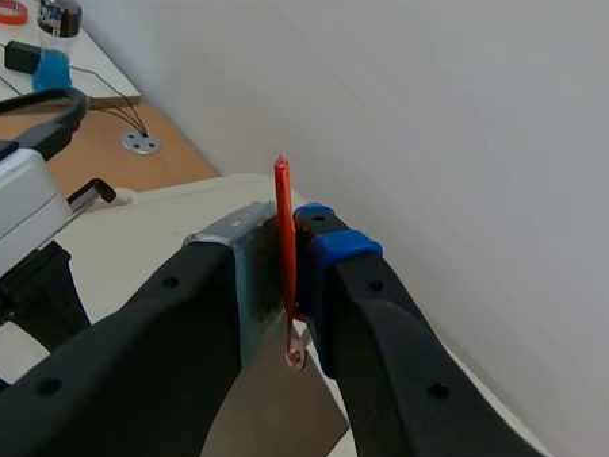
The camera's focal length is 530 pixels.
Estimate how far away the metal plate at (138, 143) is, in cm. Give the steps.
Actual size ≈ 7.4 cm
Edge pixels: (120, 138), (160, 147)
Size in the image = √((160 - 120)² + (147 - 138)²) = 41 px
Distance from the camera = focal length × actual size / size in the image = 530 × 7.4 / 41 = 95.7 cm
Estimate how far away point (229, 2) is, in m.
0.920
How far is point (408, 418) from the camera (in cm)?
6.1
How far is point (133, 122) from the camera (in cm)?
106.1
